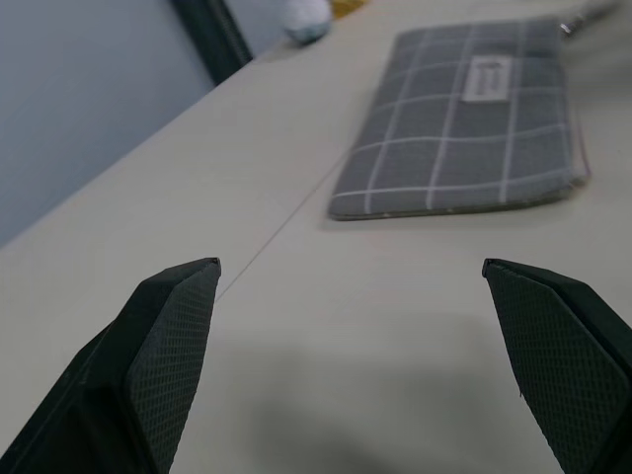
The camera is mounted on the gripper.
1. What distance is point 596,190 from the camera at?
Looks like 0.172 metres.
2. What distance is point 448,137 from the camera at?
Looks like 0.223 metres.
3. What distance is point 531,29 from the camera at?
Looks like 0.279 metres.
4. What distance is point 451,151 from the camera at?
Looks like 0.215 metres.
